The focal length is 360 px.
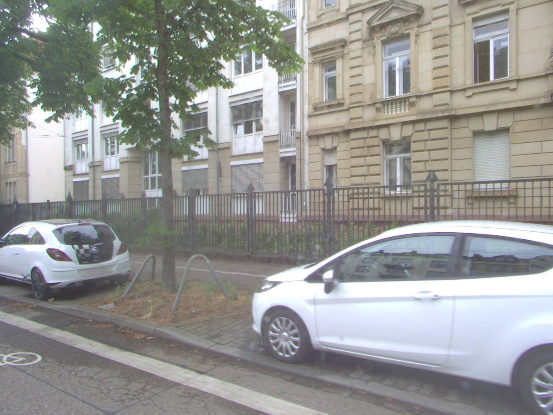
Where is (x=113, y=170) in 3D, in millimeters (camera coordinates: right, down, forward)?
(-10823, -2357, 25388)

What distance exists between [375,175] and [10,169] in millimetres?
34921

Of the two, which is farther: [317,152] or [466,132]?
[317,152]

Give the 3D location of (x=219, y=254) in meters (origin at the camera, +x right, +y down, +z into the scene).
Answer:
(-1.72, 1.37, 11.19)

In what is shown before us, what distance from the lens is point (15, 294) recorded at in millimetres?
7790

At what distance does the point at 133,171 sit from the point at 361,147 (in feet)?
52.6

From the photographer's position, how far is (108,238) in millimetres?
7930

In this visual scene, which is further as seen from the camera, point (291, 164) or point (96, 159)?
point (96, 159)

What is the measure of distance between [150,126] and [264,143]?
1157 centimetres

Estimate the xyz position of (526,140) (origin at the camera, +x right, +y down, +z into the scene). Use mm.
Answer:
(8248, -2134, 11336)

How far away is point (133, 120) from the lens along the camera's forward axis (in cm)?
610

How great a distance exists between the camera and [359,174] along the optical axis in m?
14.6

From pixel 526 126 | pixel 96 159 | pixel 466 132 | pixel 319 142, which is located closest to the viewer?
pixel 526 126

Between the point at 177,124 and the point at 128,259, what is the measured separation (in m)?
3.30

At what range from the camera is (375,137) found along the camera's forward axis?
1430 centimetres

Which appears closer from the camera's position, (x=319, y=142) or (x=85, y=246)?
(x=85, y=246)

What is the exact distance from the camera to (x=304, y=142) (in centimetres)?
1645

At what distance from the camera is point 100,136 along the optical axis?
26.3 meters

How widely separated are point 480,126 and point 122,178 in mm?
21332

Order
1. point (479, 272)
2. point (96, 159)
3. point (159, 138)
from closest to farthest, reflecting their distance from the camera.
point (479, 272) < point (159, 138) < point (96, 159)

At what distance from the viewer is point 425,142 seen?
13.2m

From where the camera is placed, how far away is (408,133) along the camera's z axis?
44.3 ft

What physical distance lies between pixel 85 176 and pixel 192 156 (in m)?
24.3
